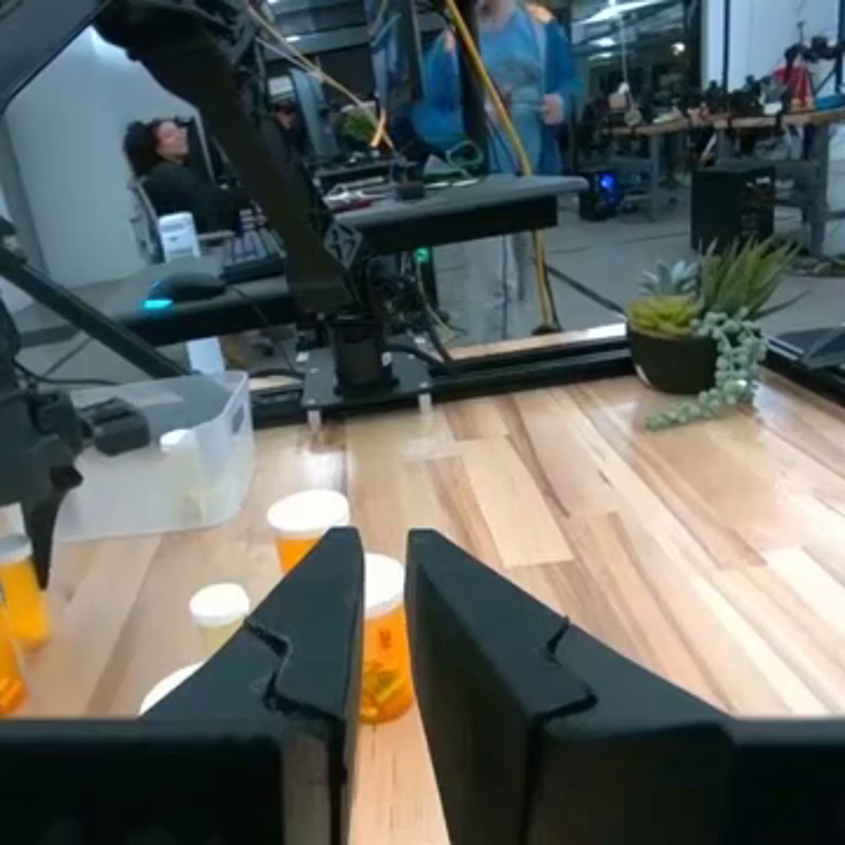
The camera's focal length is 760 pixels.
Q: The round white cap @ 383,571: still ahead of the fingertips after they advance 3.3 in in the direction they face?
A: Yes
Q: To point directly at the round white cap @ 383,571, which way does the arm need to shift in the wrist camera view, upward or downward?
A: Down
